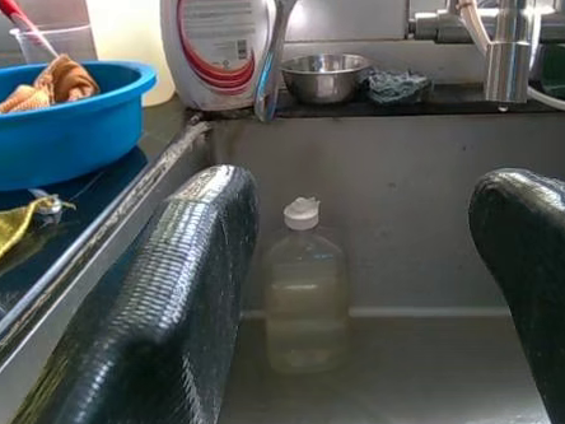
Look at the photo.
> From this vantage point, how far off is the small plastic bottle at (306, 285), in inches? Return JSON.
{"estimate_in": 18.1}
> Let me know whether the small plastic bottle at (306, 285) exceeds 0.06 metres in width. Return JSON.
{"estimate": true}
